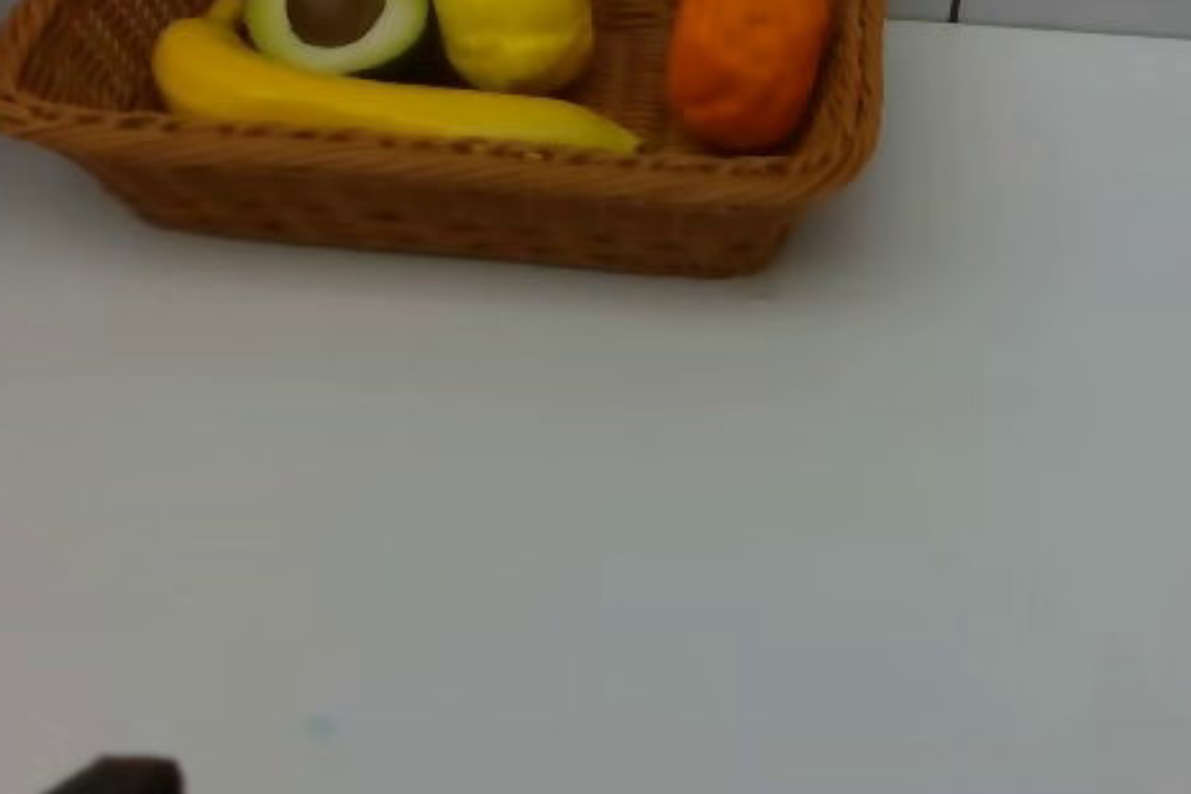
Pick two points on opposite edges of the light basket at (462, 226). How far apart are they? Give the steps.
Physical span ≈ 29.4 cm
Opposite edges: (9, 20), (882, 90)
Span in the image = √((882 - 9)² + (90 - 20)²) = 876 px
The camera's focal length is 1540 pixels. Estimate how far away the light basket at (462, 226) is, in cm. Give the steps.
Depth = focal length · physical span / span in the image = 1540 · 29.4 / 876 = 51.7 cm
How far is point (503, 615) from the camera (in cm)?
45.4
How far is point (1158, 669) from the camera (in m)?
0.451
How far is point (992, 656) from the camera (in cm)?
45.2
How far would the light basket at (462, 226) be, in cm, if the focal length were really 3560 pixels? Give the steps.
Depth = focal length · physical span / span in the image = 3560 · 29.4 / 876 = 119.5 cm
